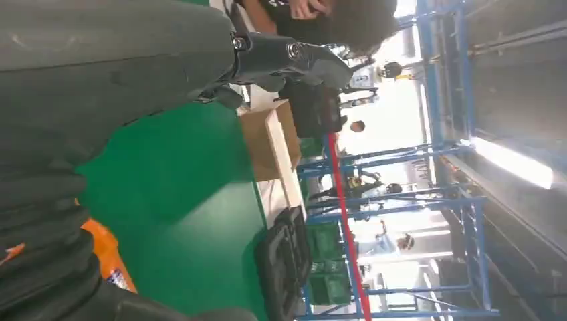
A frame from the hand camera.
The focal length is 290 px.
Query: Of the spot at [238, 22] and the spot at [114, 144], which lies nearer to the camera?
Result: spot at [114, 144]
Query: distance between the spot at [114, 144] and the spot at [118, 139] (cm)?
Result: 1.2
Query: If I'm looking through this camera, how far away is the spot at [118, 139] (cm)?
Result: 39.7
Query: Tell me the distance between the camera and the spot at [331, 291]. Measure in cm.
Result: 283.0
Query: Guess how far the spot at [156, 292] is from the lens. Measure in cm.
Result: 40.7
